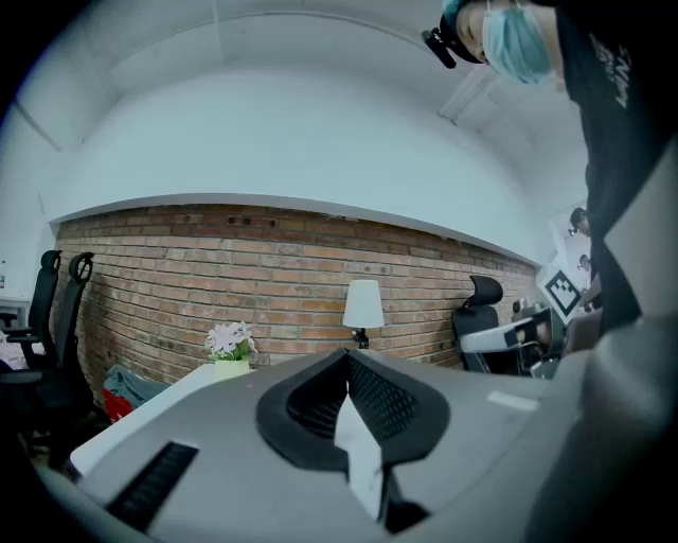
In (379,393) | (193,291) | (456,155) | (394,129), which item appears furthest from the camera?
(456,155)

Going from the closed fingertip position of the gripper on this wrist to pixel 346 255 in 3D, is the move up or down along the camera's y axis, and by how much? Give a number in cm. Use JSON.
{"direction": "up", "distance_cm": 13.2}

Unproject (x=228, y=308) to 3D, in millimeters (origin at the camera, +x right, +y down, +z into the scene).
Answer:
(-473, 152, 582)

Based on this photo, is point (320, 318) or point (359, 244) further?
point (359, 244)

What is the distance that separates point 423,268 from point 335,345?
0.613 m

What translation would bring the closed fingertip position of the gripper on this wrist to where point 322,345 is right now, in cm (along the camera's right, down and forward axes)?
(-8.9, 26.1, 53.9)

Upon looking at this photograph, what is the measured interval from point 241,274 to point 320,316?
38.7cm

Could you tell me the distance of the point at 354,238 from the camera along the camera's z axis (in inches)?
30.06

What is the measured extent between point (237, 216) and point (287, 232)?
0.254 meters

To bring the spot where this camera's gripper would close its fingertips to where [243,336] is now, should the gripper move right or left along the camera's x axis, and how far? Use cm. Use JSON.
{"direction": "left", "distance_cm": 36.2}

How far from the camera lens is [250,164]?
0.552 metres

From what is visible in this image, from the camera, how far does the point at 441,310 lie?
32.52 inches

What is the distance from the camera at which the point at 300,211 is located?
72.1 cm

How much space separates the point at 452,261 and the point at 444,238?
15.9 cm

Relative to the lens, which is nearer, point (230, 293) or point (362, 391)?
point (362, 391)

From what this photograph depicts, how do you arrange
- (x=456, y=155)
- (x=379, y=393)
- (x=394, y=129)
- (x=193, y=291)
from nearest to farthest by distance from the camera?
(x=379, y=393), (x=193, y=291), (x=394, y=129), (x=456, y=155)

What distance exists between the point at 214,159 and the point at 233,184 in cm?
20.1

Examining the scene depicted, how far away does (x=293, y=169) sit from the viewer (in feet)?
1.940

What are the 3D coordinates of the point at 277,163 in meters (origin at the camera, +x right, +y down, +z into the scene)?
(-0.273, -0.460, 0.579)

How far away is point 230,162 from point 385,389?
0.866 m

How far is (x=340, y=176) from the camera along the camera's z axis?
0.635 m

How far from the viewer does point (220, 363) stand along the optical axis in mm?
430

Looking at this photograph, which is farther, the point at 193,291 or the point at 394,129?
the point at 394,129

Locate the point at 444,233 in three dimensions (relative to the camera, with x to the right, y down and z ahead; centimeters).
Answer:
(58.8, -21.8, 81.2)

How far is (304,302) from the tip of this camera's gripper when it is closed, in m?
0.581

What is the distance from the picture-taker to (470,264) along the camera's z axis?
3.118 ft

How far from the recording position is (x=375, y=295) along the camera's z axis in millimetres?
594
